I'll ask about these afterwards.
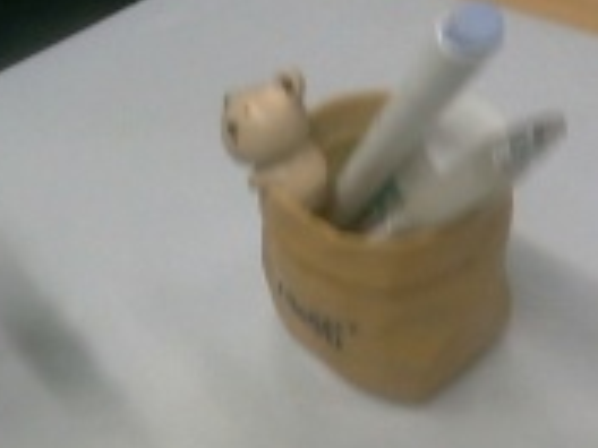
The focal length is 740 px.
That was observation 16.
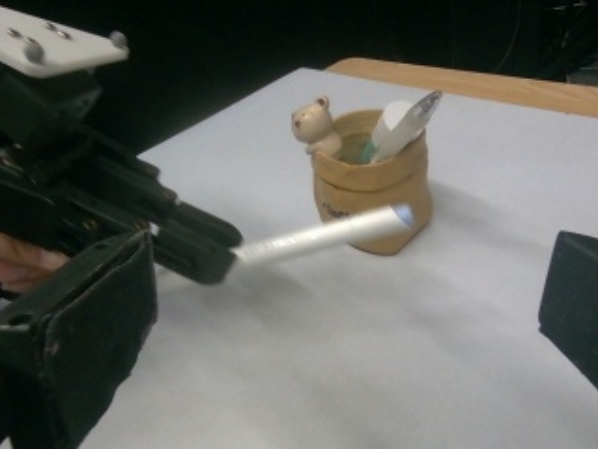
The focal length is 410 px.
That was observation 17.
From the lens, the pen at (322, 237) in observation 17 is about 197 mm away.
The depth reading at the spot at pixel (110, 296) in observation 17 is 72 mm.
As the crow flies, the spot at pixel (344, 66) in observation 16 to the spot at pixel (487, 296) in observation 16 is 222 mm.
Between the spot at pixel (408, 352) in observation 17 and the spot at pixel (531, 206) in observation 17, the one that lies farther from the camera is the spot at pixel (531, 206) in observation 17.
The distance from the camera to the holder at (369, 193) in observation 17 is 250 mm.
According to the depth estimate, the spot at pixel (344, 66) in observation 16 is 423 mm from the camera.
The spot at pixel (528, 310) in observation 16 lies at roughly 272 mm from the camera.
